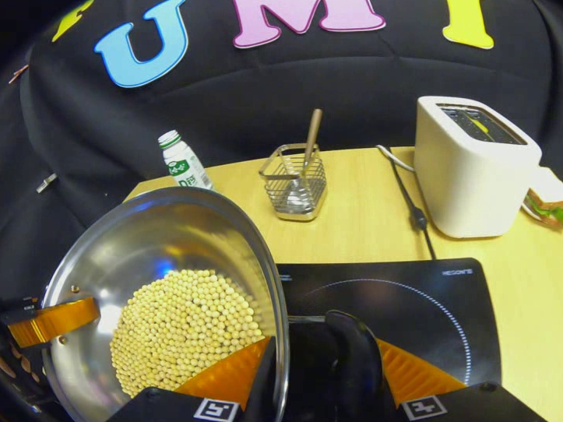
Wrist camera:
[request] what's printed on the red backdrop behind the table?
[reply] The backdrop is actually black, with big colorful letters on it.
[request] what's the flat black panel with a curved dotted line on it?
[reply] It's a cooktop, probably induction.
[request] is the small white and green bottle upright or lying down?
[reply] upright
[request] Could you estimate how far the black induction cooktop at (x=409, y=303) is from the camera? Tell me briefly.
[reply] About 0.207 m from the camera.
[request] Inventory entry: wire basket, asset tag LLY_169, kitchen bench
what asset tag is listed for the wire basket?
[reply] LLY_169
